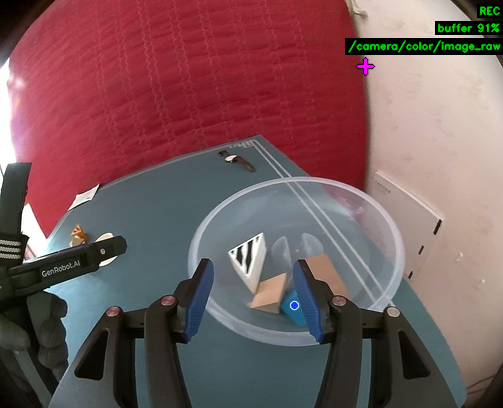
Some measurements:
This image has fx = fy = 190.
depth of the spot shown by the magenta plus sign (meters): 0.537
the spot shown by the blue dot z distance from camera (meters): 0.143
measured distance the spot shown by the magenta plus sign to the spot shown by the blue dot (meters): 0.927
